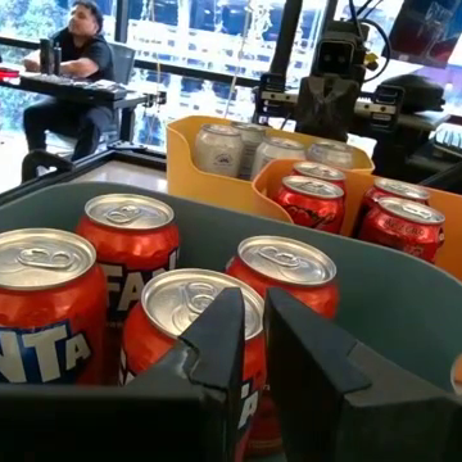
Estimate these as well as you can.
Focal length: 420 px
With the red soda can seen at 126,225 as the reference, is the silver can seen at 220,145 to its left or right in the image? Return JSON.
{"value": "right"}
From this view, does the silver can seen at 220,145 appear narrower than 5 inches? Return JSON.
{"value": true}
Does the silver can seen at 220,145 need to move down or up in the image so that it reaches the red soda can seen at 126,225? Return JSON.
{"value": "down"}
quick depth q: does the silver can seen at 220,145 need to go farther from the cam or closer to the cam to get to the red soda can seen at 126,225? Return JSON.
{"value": "closer"}
